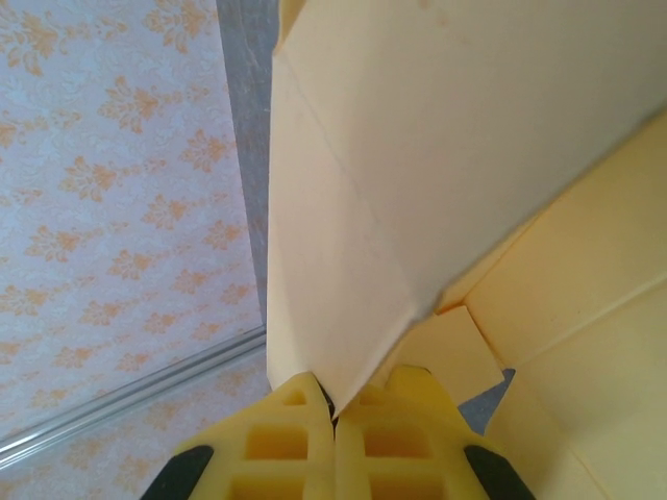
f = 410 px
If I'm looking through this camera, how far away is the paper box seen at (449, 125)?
47mm.

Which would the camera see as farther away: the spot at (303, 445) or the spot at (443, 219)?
The spot at (303, 445).

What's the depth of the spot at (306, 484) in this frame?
54mm.

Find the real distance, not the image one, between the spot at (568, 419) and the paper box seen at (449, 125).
146mm.

